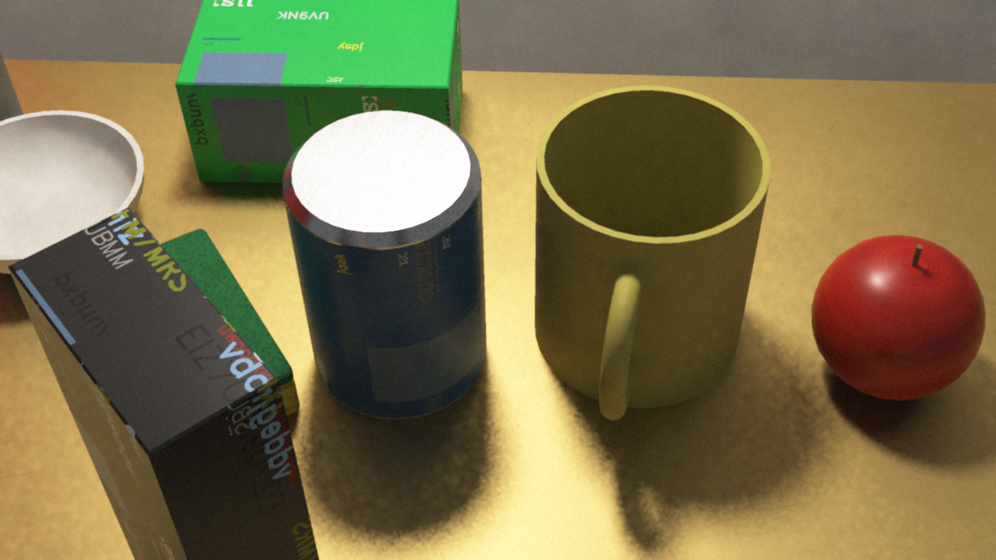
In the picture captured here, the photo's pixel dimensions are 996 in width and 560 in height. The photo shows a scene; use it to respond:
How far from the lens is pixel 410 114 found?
0.497 metres

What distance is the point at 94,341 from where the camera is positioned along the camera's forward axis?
34.5 centimetres

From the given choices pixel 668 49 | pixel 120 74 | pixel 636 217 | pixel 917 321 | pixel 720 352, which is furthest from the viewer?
pixel 668 49

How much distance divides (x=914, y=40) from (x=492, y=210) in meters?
0.330

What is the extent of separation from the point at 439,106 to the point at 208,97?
0.350 feet

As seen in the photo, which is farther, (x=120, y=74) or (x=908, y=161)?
(x=120, y=74)

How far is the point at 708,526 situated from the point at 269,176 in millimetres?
275

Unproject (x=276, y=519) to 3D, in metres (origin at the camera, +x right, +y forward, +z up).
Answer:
(-0.064, 0.375, -0.070)

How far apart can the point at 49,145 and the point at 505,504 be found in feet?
0.976

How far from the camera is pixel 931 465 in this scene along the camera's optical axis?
516 millimetres

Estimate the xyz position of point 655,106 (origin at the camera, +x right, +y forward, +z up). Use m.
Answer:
(0.065, 0.528, 0.071)

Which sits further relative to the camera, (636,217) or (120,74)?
(120,74)

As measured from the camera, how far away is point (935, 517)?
50.0cm

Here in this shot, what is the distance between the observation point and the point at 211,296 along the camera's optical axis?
1.793 ft

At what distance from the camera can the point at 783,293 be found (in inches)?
22.81

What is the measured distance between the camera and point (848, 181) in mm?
628

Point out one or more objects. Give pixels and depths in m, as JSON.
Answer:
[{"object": "mug", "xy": [675, 282], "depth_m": 0.481}, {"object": "bowl", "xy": [62, 178], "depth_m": 0.630}]

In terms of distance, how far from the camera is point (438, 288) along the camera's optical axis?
480 mm
